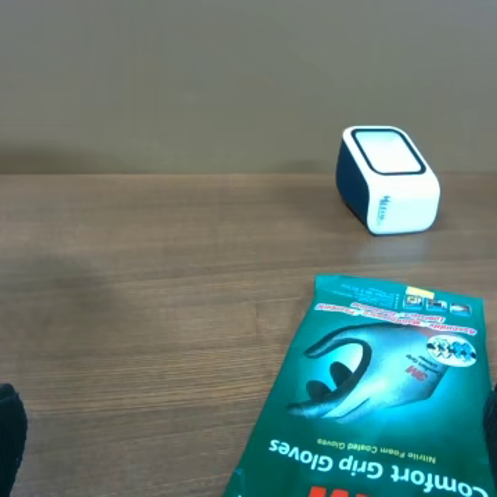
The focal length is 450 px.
How far forward along the gripper's axis does the white barcode scanner sit relative to the gripper's fingertips, in mm? Answer in a sentence. The white barcode scanner lies ahead of the gripper tips, along the gripper axis, by 392 mm.
how far from the packet near (368, 429) are the gripper tips right now
[mm] Tell me briefly. Distance from the fingertips to the packet near (368, 429): 189 mm.
Relative to the gripper, is the white barcode scanner on the left? no
